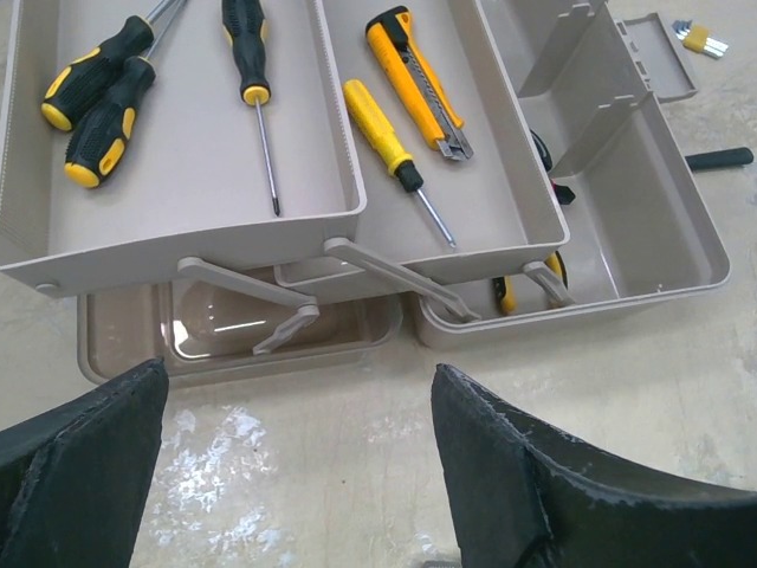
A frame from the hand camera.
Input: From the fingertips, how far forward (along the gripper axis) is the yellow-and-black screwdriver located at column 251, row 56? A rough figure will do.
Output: 8 inches
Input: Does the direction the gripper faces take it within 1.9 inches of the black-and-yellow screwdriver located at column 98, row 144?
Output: no
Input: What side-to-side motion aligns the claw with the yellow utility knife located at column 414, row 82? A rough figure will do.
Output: 3 inches right
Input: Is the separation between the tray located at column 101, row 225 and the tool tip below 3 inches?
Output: no
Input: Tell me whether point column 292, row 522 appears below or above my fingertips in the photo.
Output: below
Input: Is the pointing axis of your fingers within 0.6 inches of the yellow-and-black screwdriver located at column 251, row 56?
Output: no
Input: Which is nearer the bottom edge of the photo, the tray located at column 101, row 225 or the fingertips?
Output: the fingertips
